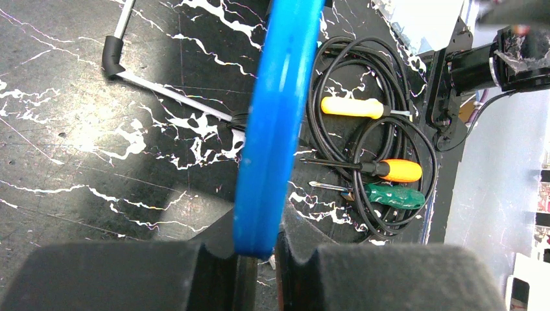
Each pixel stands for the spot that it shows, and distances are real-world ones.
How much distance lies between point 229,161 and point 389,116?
0.20m

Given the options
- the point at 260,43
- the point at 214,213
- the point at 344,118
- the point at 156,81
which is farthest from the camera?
the point at 344,118

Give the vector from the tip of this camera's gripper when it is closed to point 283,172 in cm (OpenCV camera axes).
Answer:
(0.5, -1.5, -9.4)

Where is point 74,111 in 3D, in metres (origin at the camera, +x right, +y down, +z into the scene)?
(-0.128, -0.031, 0.182)

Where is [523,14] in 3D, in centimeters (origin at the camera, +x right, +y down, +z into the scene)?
(13.8, -7.8, 15.1)

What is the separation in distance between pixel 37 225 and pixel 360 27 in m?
0.36

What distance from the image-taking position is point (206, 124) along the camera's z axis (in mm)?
229

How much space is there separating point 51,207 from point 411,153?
38.7 cm

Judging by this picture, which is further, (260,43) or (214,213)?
(260,43)

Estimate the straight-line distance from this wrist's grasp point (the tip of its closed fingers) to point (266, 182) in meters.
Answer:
0.10

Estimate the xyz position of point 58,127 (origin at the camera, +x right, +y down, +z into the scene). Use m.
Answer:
(-0.135, -0.020, 0.177)

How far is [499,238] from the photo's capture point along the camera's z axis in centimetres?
53.1

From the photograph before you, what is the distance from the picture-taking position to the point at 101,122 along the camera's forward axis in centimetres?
19.0

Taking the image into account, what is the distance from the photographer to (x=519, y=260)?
1.913 ft

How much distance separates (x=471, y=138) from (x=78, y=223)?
563 mm

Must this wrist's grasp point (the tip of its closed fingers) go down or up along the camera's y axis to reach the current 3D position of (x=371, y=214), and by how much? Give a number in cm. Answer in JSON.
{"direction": "down", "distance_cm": 4.5}

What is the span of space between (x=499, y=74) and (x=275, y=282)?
389 mm

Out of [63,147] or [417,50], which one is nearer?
[63,147]

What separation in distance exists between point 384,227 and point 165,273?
32.5 centimetres

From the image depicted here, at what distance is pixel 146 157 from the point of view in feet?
0.67

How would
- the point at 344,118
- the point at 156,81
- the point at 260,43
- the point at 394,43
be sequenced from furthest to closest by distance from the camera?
the point at 394,43 > the point at 344,118 > the point at 260,43 > the point at 156,81

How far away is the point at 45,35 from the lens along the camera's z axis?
0.17 m

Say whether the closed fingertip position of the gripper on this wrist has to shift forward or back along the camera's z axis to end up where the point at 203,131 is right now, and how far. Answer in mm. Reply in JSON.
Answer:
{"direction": "forward", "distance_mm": 78}

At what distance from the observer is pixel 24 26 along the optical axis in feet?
0.56

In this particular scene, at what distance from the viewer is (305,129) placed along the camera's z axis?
0.926ft

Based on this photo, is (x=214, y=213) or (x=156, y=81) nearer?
(x=156, y=81)

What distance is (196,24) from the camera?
0.741 ft
